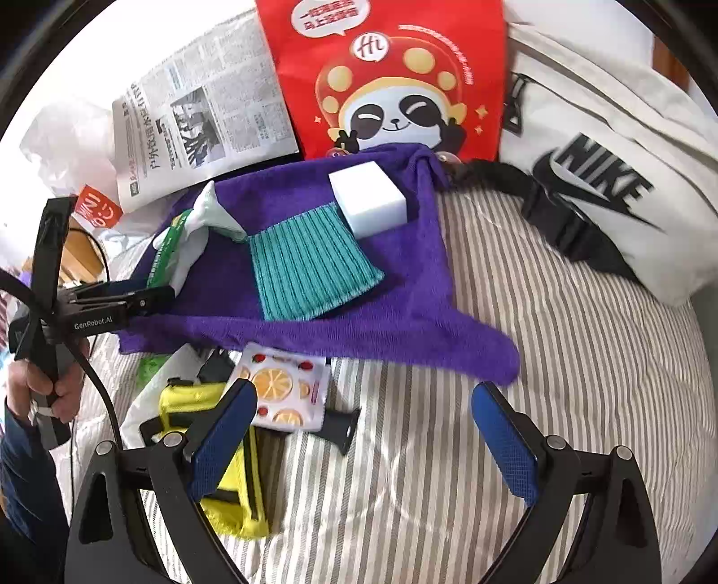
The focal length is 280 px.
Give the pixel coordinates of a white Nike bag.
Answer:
(606, 180)

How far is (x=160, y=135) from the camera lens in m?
0.244

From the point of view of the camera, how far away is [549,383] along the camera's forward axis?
0.152 m

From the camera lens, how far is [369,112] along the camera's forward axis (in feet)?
0.766

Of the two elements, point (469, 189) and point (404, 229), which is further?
point (469, 189)

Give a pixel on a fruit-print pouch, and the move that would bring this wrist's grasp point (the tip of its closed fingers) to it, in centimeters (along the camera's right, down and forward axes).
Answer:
[281,387], offset (-5.2, 1.4, 3.0)

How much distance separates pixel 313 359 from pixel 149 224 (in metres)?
0.387

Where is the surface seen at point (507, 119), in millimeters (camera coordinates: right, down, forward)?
(146, -189, 207)

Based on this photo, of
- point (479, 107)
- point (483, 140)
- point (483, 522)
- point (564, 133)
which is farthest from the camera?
point (483, 140)

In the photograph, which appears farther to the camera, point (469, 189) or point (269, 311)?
point (469, 189)

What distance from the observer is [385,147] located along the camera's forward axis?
0.847 feet

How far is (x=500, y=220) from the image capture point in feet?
0.777

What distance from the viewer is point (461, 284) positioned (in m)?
0.206

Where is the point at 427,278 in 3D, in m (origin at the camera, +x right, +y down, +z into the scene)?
(0.040, -0.017, 0.171)

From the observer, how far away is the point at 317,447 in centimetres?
15.9

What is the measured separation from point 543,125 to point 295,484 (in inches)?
13.97

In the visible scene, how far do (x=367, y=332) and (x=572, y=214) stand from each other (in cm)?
20.1

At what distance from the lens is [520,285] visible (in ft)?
0.645

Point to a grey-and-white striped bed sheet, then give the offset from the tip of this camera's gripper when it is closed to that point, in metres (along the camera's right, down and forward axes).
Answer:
(561,382), offset (0.135, 0.017, 0.020)

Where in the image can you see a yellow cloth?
(234, 472)

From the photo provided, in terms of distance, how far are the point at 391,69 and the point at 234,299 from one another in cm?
26.6
